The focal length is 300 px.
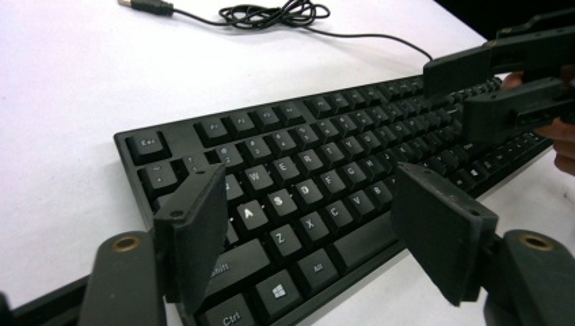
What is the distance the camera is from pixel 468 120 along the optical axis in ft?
0.492

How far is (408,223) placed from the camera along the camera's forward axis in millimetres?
94

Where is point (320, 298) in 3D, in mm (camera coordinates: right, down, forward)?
(16, 65, 142)

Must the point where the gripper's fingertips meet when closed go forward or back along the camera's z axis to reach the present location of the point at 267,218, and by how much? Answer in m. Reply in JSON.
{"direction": "forward", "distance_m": 0.045}

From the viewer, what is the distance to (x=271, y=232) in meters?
0.149

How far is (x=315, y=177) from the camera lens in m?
0.184

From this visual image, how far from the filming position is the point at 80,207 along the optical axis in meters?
0.149

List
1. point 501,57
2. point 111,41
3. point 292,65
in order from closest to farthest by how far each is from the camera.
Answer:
point 501,57, point 111,41, point 292,65

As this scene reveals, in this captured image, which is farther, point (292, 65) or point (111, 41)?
point (292, 65)

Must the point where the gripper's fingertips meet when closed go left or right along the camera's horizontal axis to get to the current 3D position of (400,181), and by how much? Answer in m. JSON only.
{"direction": "right", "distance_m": 0.028}

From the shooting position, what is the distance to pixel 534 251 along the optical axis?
61mm

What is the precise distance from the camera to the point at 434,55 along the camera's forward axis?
39.8 cm

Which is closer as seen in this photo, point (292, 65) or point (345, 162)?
point (345, 162)

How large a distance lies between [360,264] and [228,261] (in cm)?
7.1

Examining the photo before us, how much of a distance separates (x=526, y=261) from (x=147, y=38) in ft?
0.911

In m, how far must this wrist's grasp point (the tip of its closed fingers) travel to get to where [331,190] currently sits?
0.066

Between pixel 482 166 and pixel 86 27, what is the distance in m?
0.338

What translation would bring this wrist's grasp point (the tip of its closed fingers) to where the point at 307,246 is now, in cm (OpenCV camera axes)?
(0.1, 3.6, 4.2)

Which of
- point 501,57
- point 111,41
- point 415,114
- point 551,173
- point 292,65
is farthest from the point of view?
point 551,173

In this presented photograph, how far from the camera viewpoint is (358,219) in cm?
17.4

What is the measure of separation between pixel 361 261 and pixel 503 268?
102 millimetres

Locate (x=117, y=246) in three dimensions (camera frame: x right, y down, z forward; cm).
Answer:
(-3.8, 1.9, 6.6)

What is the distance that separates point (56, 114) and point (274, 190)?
0.458 feet

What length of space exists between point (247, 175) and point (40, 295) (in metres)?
0.103

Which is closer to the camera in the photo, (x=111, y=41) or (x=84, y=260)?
(x=84, y=260)

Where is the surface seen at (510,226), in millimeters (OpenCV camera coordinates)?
(182, 51, 238)

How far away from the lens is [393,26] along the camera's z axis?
16.47 inches
